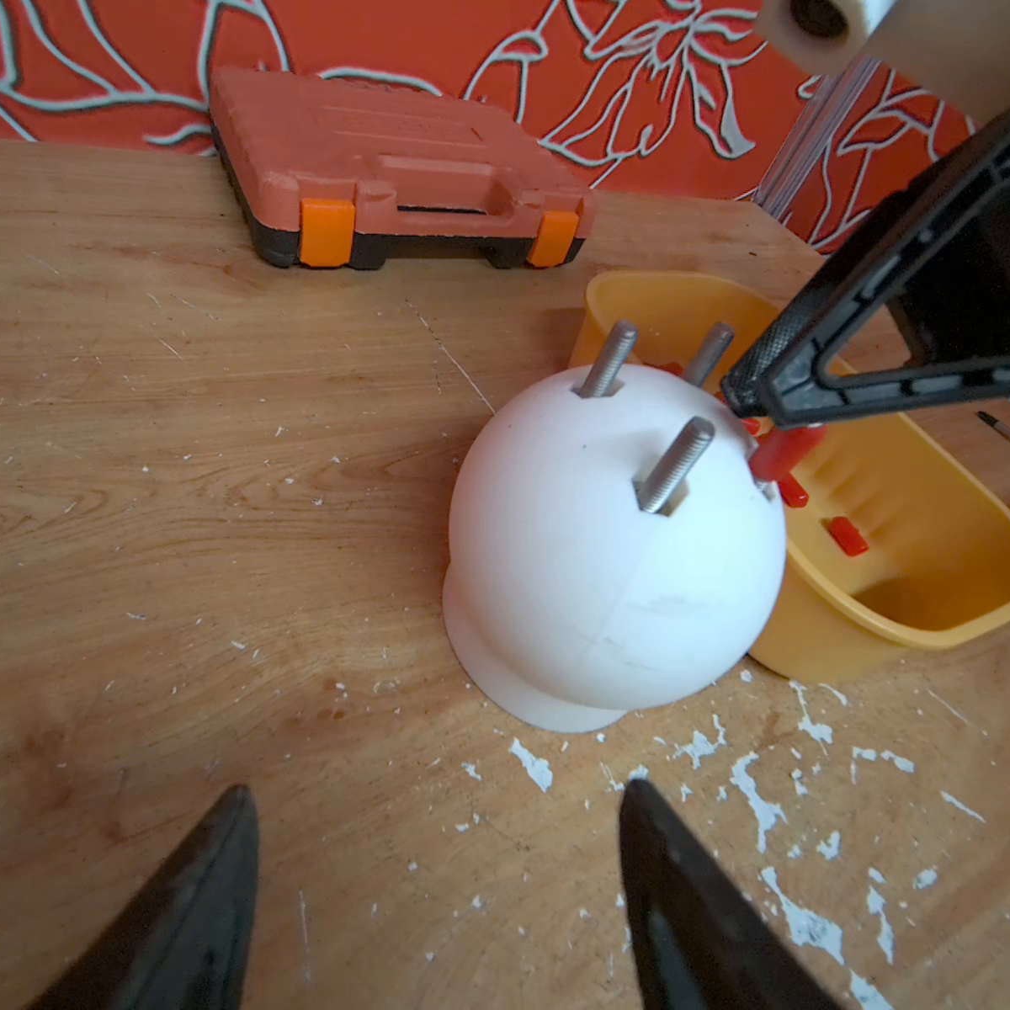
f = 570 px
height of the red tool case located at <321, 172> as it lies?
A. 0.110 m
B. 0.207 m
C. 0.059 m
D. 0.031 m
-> C
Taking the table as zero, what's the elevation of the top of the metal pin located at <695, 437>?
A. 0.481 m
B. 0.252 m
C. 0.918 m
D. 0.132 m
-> D
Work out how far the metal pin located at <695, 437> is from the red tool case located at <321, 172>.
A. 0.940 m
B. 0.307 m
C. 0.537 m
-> B
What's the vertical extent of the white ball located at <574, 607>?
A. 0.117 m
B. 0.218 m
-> A
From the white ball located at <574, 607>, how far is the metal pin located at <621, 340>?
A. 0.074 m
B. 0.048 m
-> A
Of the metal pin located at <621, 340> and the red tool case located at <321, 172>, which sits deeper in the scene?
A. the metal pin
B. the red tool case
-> B
